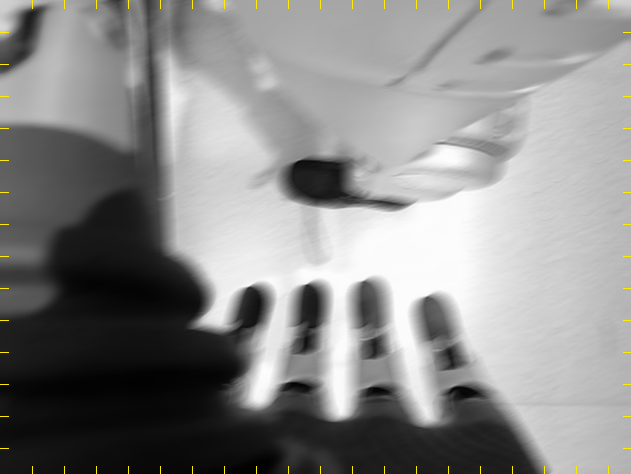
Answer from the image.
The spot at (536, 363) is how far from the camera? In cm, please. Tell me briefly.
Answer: 53.6 centimeters.
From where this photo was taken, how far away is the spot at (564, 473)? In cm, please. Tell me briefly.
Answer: 53.3 centimeters or so.
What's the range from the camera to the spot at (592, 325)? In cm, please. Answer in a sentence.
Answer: The spot at (592, 325) sits about 52.6 centimeters away.
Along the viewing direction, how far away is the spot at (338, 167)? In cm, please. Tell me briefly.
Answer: About 55.3 centimeters from the camera.
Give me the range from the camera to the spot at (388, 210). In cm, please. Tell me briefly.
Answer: Approximately 55.7 centimeters.
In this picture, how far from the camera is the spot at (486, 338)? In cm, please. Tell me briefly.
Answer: 54.4 centimeters or so.
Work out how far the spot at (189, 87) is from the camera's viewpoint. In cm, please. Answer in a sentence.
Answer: It's roughly 57.9 centimeters from the lens.
